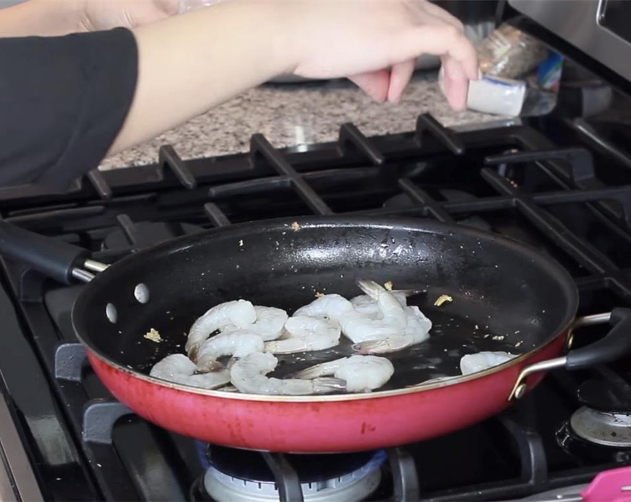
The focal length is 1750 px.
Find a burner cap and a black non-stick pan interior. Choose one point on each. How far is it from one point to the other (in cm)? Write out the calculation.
Burner cap: pixel (298, 462), depth ≈ 96.7 cm
Black non-stick pan interior: pixel (334, 262), depth ≈ 115.0 cm
Gap in the image plane ≈ 11.1 cm
Depth gap = 115.0 − 96.7 = 18.3 cm
Distance = √(gap in the image plane² + depth gap²) = √(11.1² + 18.3²) = 21.4 cm
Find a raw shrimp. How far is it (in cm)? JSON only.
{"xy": [261, 384], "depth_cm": 96.0}
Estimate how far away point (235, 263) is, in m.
1.14
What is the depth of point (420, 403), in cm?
91.2
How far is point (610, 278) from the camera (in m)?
1.13
